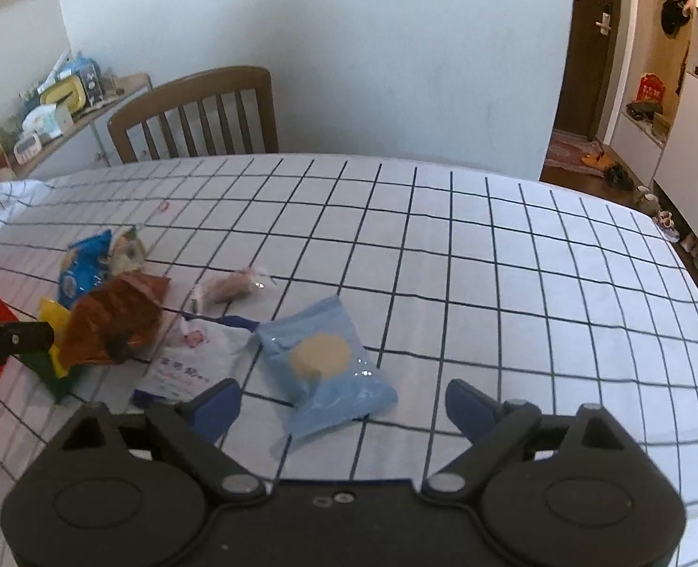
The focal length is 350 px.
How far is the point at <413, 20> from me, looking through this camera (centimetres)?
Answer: 71.5
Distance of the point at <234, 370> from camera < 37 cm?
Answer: Yes.
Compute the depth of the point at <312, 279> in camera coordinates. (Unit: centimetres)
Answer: 25.8
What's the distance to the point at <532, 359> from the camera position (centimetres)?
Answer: 20.2
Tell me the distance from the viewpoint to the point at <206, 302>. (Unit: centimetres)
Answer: 24.8
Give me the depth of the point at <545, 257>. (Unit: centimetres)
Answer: 26.2
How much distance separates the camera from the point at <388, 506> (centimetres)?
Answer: 5.0
